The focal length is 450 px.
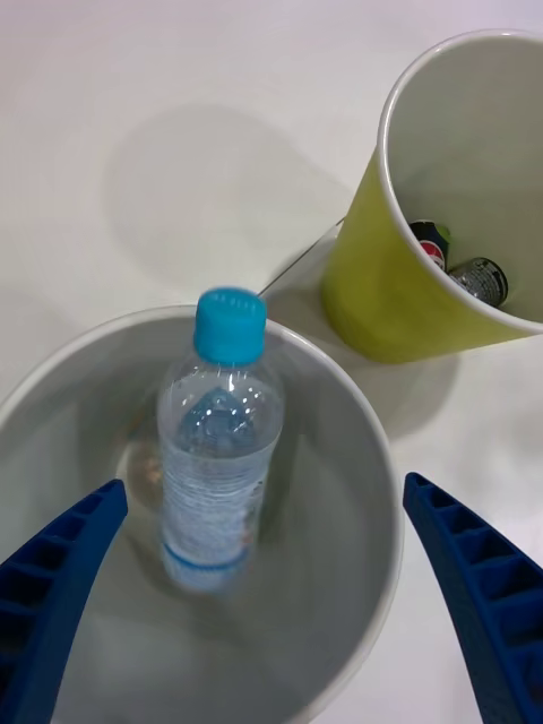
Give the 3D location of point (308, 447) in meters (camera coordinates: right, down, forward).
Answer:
(0.026, 0.057, 0.304)

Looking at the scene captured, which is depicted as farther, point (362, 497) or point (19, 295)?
point (19, 295)

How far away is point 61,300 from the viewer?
434 millimetres

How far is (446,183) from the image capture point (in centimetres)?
39.9

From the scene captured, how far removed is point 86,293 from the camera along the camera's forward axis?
44.0 centimetres

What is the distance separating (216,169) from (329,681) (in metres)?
0.469

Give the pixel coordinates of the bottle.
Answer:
(221, 458)

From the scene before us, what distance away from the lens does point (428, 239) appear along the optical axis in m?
0.426

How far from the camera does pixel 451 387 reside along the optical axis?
48.4 cm

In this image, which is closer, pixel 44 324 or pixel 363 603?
pixel 363 603

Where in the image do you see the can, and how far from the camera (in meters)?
(485, 282), 0.402 meters

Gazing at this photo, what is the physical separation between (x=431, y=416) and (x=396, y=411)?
0.131 feet

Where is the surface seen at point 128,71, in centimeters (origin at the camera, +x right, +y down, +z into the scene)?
(-15.9, -32.9, 49.6)

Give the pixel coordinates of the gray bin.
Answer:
[341, 611]

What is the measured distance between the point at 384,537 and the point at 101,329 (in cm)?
18.2

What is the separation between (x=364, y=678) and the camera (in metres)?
0.415

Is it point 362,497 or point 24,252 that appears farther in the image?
point 24,252

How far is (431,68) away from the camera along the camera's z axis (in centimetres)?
27.4

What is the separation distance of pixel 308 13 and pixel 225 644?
67.7cm

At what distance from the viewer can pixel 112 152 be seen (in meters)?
0.473
